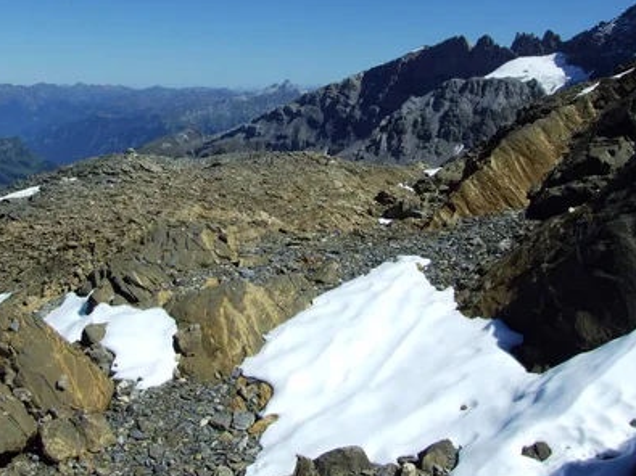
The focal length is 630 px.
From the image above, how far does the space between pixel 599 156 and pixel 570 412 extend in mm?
13299

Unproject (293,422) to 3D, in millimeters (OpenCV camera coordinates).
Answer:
(-572, 4178, 14606)

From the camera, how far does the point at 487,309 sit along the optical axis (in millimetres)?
16605

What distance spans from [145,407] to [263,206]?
15.3 meters

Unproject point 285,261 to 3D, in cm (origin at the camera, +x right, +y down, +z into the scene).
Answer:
(-114, 80, 2190)

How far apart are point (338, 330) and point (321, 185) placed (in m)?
18.4

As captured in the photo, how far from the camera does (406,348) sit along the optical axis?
16.2 metres

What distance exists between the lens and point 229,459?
13.6 m

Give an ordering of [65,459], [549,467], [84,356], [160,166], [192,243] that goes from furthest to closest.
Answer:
1. [160,166]
2. [192,243]
3. [84,356]
4. [65,459]
5. [549,467]

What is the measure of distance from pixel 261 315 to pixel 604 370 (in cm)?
892

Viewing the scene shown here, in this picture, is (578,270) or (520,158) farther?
(520,158)

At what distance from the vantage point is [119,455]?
13758 millimetres

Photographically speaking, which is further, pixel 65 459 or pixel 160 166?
pixel 160 166

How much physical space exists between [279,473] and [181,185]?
74.3 ft

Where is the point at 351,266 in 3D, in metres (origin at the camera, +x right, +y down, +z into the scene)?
(1.08, 0.91, 20.87)

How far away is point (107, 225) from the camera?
85.7 ft

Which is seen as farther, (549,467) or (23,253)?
(23,253)

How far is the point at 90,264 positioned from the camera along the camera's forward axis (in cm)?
2151

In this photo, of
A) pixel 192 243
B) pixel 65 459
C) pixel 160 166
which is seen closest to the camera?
pixel 65 459

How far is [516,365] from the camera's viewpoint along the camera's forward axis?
14390 millimetres

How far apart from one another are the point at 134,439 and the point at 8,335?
4621mm

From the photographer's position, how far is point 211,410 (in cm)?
1514

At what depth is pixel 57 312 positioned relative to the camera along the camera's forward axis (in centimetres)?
1922
